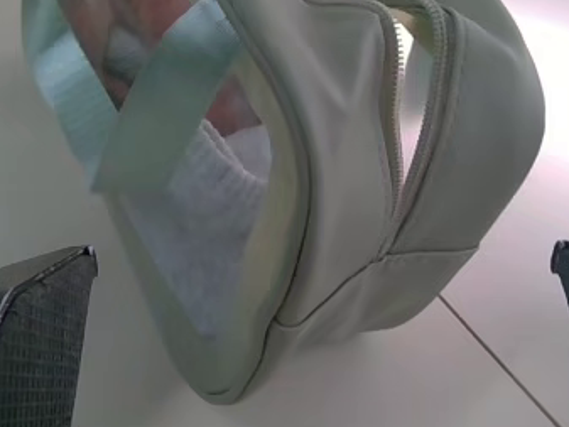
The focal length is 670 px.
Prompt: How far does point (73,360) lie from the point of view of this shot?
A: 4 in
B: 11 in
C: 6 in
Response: A: 4 in

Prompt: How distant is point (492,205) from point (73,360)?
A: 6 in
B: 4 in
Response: A: 6 in

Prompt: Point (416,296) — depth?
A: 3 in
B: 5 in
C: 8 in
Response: C: 8 in

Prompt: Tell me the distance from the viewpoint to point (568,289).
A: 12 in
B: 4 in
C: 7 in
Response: B: 4 in

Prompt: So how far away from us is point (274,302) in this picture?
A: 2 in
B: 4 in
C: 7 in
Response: C: 7 in

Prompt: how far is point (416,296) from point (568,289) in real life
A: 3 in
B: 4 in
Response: B: 4 in

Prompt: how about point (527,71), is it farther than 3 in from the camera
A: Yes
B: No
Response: A: Yes

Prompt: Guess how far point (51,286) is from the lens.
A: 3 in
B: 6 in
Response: A: 3 in

